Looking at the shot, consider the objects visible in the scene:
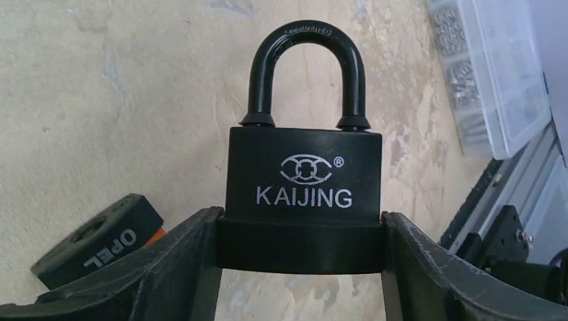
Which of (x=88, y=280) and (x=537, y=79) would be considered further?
(x=537, y=79)

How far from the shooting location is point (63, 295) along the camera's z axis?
0.249ft

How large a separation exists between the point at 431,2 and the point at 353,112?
265mm

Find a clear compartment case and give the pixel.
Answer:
(484, 41)

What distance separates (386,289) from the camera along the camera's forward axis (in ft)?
0.447

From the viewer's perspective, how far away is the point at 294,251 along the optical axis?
0.127 m

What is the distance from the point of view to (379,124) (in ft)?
0.982

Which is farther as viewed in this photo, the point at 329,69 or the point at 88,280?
the point at 329,69

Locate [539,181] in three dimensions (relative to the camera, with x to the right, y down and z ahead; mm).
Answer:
(333, 28, 481)

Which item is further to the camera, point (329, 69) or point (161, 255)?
point (329, 69)

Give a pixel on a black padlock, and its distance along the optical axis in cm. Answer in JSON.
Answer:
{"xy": [304, 178], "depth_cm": 12.8}

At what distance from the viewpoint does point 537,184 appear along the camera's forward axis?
0.475m

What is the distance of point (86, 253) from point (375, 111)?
0.704 ft

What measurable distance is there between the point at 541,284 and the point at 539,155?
25.5 cm

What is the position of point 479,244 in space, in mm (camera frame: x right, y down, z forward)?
(193, 83, 374)

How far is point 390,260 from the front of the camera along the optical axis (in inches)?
4.99

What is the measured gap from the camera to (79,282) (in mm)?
86

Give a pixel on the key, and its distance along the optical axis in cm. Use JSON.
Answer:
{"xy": [98, 239], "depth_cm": 15.6}

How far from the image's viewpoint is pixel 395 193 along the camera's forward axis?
0.306 meters

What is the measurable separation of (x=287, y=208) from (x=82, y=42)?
0.401 ft
